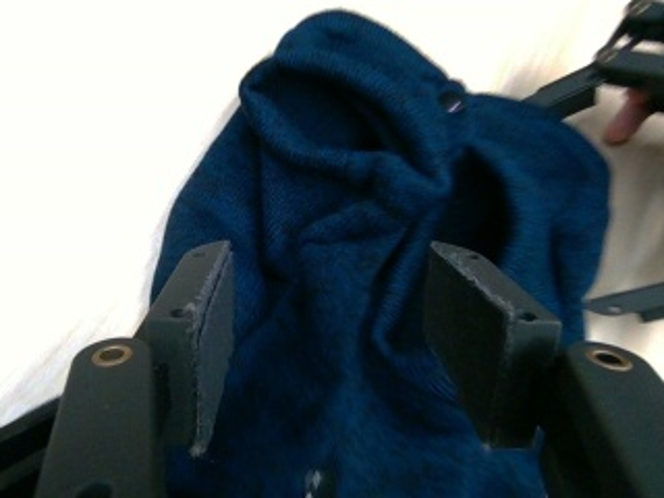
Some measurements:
Relative to the camera, is point (164,231) nearer than point (638,384)?
no
Tell me the distance from the camera to the sweater at (370,177). I need it in meters. Use a full sentence.
Looking through the camera, the sweater at (370,177) is about 0.179 m away.
Farther one, point (577,44) or point (283,71)? Use a full sentence.
Between point (577,44) and point (283,71), the one lying at greater depth is point (577,44).
How far away from the viewer does point (185,326) sit in meters? Tell me briefly.
From the lens, point (185,326) is about 0.070 m away.
Next, the distance between the sweater at (370,177) and point (164,61). I need it in meters. Use a full sentence.
The real-world distance between the sweater at (370,177) and point (164,61) is approximately 0.116 m.
From this vantage point, how far off is point (164,61) in meters? Use a full sentence.
The distance from the camera to point (164,61) comes out to 0.208 m.
Find the depth of point (295,333). I need it in meters. Tell me briefly.
Point (295,333) sits 0.173 m from the camera.
